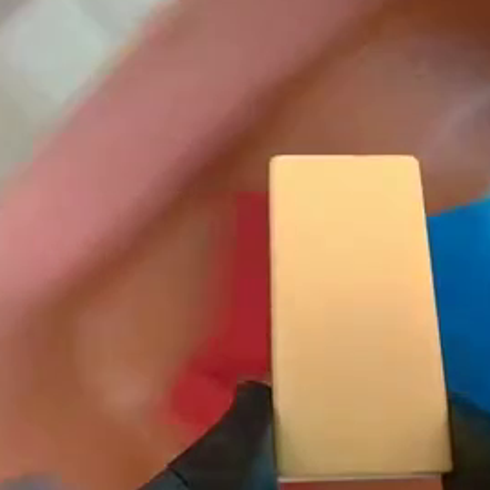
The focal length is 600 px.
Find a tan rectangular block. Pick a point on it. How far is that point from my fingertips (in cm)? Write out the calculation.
Where the fingertips would meet: pixel (360, 421), depth ≈ 10.9 cm
Tan rectangular block: pixel (357, 370), depth ≈ 9.9 cm
Forward = object depth - fingertip depth = 9.9 - 10.9 = -1.0 cm
Right of the fingertips ≈ -0.1 cm
Down from the fingertips ≈ -1.0 cm
Straight-line distance = √(forward² + right² + down²) = √((-1.0)² + (-0.1)² + (-1.0)²) = 1.4 cm
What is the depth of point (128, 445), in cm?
22.9
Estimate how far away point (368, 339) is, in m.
0.10
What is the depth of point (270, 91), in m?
0.19
